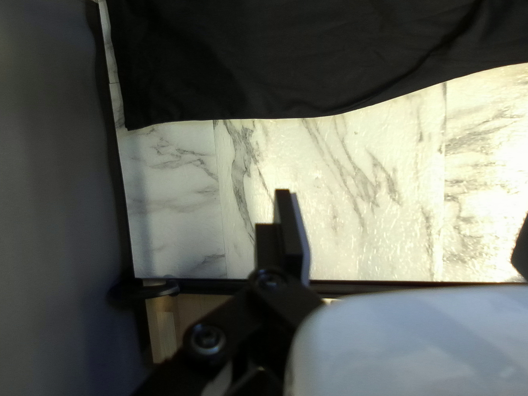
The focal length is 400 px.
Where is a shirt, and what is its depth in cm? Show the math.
Pixel: (327, 55)
Edges: (117, 64), (510, 64)
Span in the image = 510 - 117 = 393 px
True span ~ 51.4 cm
Depth = focal length * true span / span in the image = 400 * 51.4 / 393 = 52.3 cm
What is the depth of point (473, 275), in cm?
53.2
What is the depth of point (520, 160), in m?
0.490
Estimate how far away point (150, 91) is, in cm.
57.8
